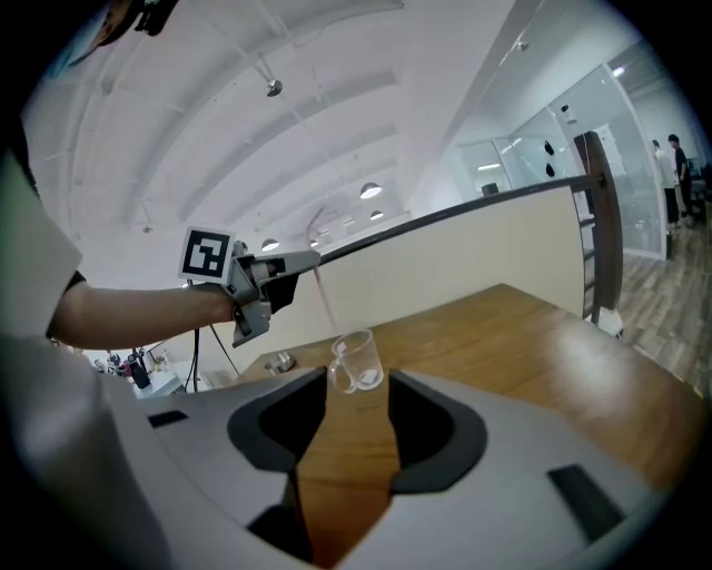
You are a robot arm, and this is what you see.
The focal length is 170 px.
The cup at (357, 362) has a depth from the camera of 28.2 centimeters.
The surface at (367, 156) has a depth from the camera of 364.2 centimeters.
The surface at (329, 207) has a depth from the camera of 500.4 centimeters.
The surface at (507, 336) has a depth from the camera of 25.6 centimeters.
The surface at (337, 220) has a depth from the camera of 543.5 centimeters.
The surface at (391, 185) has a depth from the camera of 491.1 centimeters.
